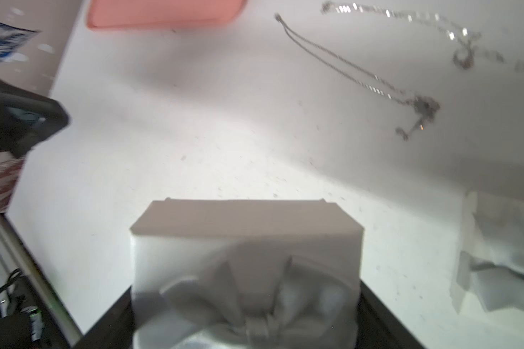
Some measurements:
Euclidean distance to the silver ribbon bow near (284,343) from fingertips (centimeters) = 2.6
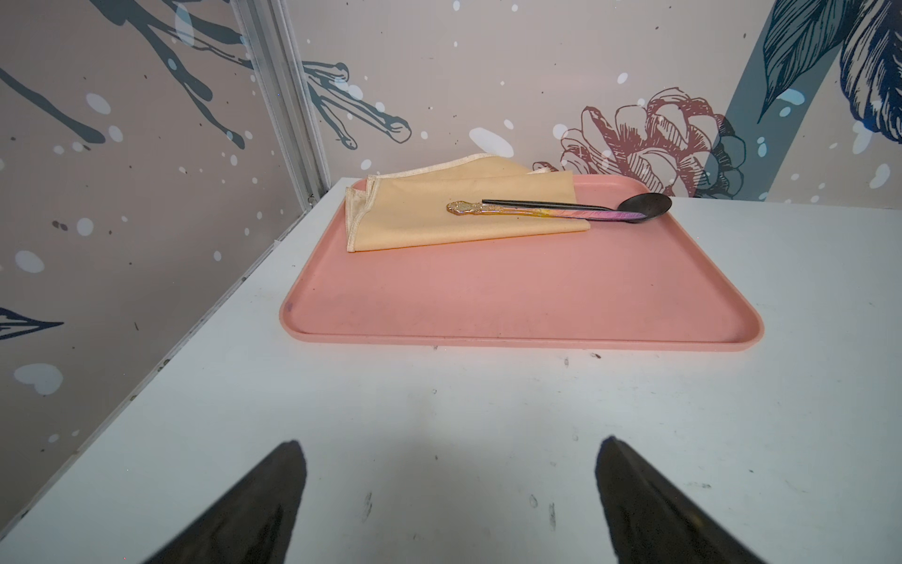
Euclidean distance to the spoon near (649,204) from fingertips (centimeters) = 37.1
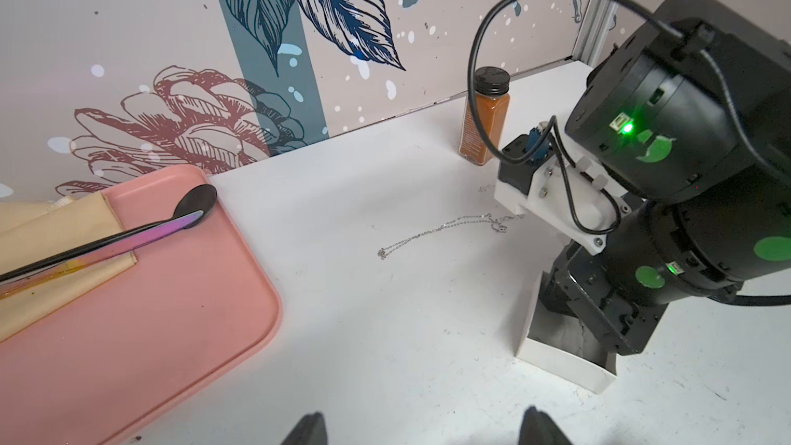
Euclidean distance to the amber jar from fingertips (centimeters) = 38.3
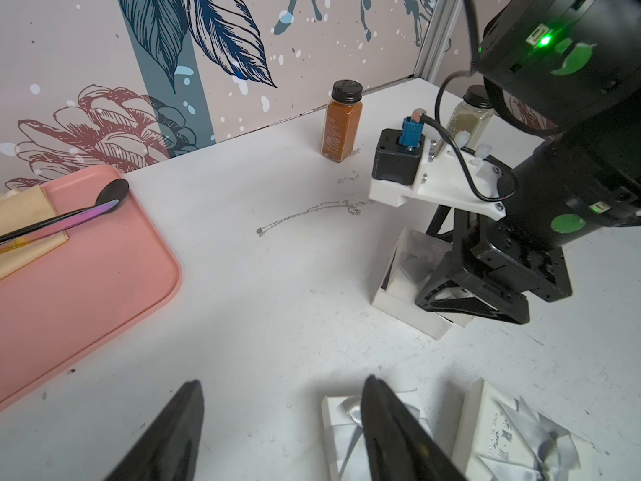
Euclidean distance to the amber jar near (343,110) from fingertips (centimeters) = 38.6
